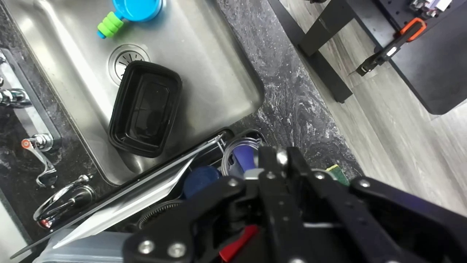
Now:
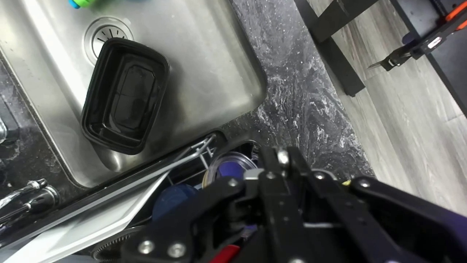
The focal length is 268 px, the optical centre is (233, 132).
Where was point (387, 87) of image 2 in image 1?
[373, 93]
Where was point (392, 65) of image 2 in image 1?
[364, 71]
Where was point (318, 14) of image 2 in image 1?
[305, 31]
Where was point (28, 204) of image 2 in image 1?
[73, 199]
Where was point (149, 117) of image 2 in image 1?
[165, 126]
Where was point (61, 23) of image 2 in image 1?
[89, 51]
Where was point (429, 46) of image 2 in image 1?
[387, 54]
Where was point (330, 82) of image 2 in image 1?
[313, 86]
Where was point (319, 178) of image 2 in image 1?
on the gripper
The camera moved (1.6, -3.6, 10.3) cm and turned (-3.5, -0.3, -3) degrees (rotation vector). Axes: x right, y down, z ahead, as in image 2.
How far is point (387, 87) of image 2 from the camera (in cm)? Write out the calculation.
Match in image 1: (373, 93)
Lens distortion: small
With the camera's turn undone = (373, 93) rotated by (3.5, 0.3, 3) degrees = (379, 84)
Parallax in x = 379 − 387 = -8 px, too small to triangulate
Estimated depth ≈ 124.9 cm
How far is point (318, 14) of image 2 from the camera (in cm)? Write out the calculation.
Match in image 1: (305, 31)
Lens distortion: small
With the camera's turn undone = (305, 31) rotated by (3.5, 0.3, 3) degrees = (314, 16)
Parallax in x = 314 − 318 = -4 px, too small to triangulate
Estimated depth ≈ 118.2 cm
